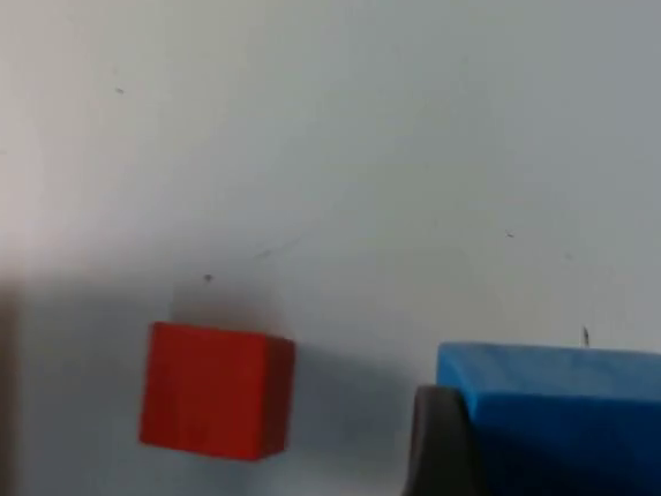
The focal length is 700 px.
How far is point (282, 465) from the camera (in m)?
0.318
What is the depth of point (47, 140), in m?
0.369
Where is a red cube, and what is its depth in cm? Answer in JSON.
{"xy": [219, 384], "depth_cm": 27.8}
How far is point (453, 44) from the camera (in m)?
0.336
